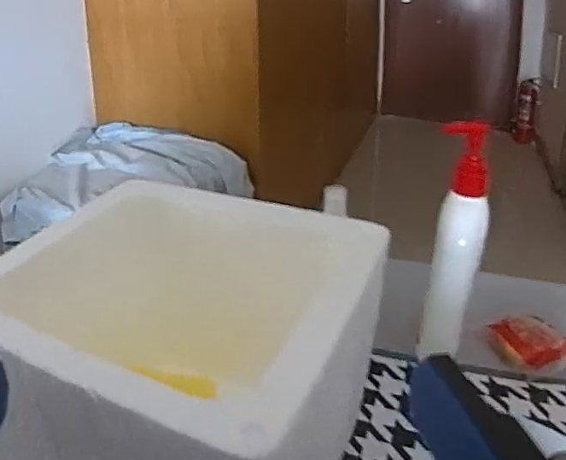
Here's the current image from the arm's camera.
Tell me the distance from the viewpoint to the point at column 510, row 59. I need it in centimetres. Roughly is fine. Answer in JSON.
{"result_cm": 337}
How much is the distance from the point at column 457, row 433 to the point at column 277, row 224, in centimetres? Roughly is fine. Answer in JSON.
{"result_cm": 22}
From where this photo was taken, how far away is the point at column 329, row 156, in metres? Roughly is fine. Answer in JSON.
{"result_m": 2.46}
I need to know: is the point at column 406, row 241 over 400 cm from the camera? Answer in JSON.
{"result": false}
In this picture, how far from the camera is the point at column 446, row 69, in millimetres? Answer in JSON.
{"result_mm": 3552}
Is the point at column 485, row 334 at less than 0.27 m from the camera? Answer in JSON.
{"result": false}
